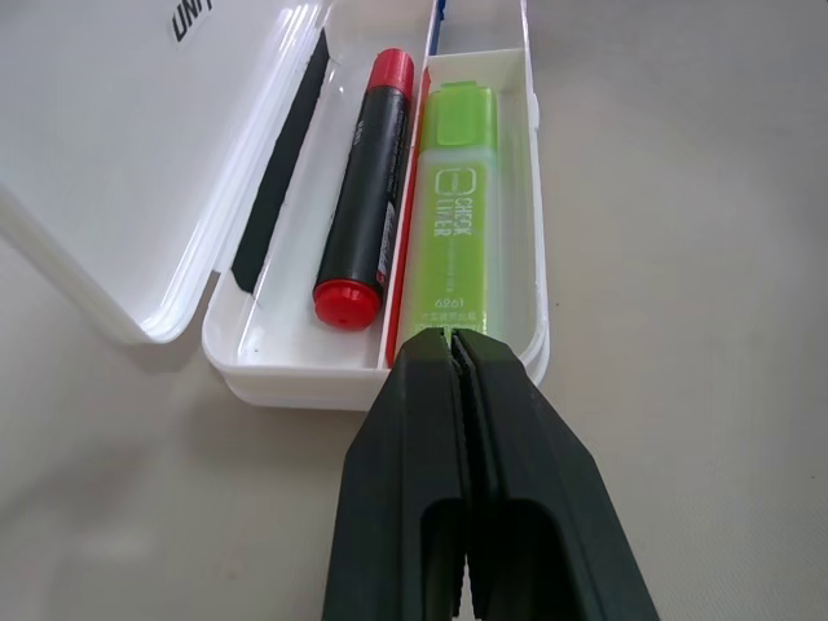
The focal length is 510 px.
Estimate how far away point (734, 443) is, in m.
0.112
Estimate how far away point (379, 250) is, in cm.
14.1
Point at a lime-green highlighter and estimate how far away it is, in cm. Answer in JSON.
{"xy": [453, 268], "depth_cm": 13.3}
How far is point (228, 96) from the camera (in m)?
0.154
